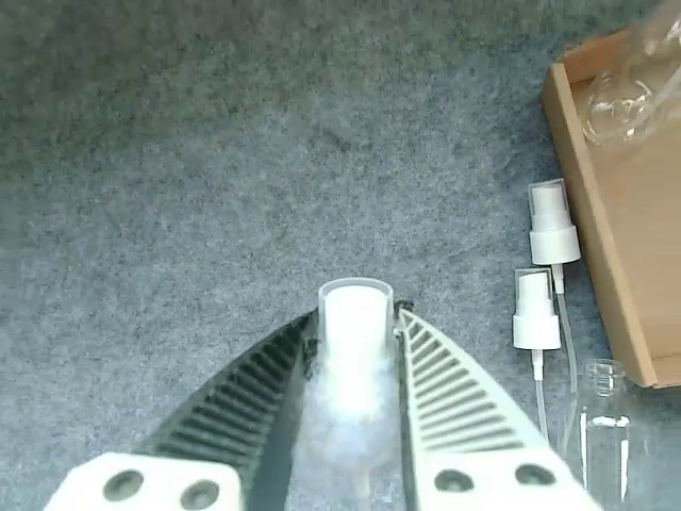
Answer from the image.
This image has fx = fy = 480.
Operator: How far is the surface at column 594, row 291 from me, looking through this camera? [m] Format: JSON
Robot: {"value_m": 0.25}
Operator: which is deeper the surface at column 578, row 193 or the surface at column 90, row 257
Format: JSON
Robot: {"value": "surface at column 90, row 257"}
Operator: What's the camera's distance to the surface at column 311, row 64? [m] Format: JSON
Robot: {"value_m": 0.28}
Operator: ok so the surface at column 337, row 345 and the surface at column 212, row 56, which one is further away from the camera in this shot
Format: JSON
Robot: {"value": "surface at column 212, row 56"}
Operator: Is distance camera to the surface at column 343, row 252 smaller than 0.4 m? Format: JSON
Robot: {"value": true}
